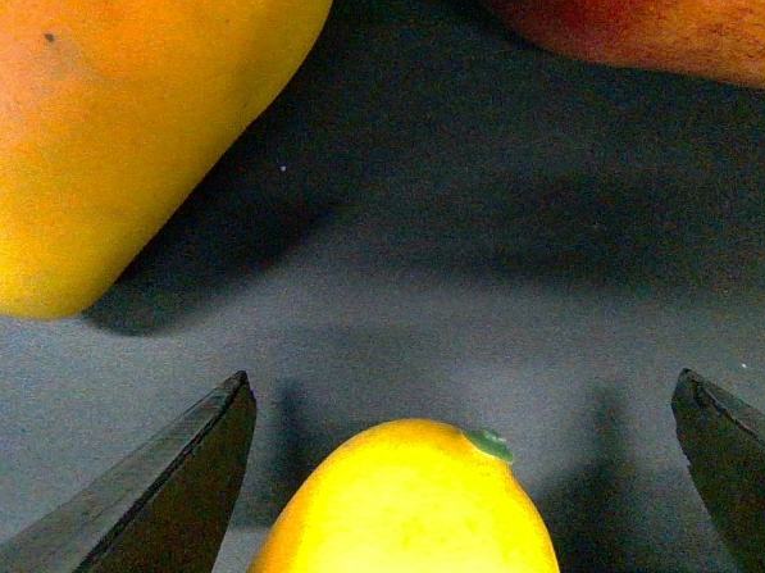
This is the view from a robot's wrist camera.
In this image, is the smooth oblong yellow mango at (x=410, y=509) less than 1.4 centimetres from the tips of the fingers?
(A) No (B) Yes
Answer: (A) No
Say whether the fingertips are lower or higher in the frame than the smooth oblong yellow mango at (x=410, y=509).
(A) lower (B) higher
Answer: (B) higher
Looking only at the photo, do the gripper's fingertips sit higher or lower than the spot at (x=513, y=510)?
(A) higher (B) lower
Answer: (A) higher
